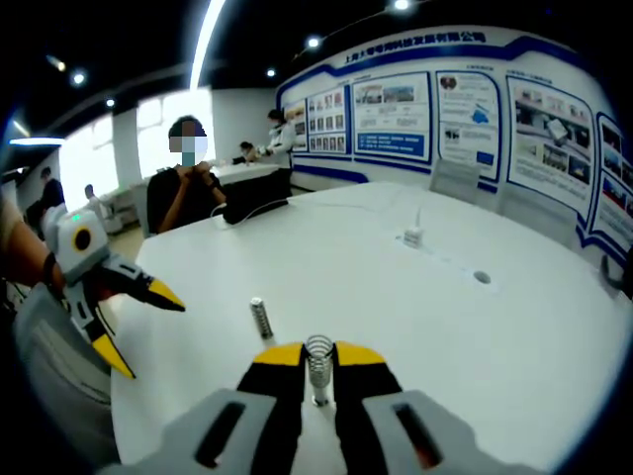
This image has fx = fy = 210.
Locate a spring with one point. (318, 359)
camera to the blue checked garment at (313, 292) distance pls I don't see the blue checked garment anywhere in the frame.
